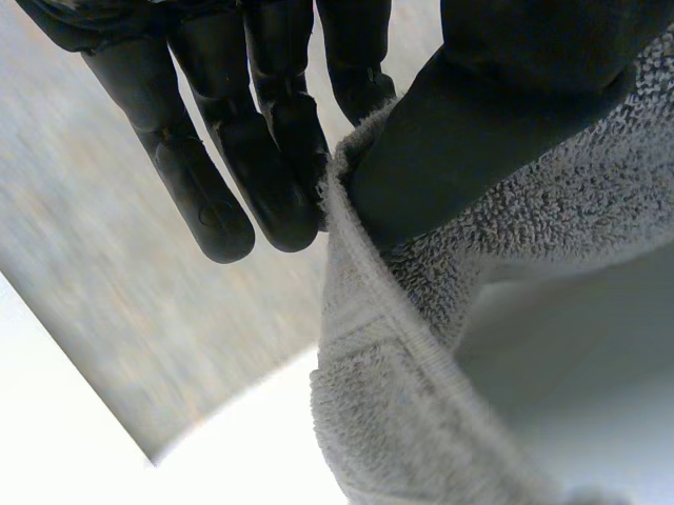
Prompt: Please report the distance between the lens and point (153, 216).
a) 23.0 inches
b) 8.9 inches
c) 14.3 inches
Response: a)

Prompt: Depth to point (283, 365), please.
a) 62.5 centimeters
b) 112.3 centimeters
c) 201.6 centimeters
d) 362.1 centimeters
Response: a)

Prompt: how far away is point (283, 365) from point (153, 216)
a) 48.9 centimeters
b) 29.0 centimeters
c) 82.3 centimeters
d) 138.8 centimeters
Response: b)

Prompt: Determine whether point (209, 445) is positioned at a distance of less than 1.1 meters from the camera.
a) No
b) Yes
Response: b)

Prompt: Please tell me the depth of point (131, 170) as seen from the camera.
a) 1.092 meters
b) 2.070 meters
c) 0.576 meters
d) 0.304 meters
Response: c)

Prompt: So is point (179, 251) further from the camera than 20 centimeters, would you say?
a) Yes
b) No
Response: a)

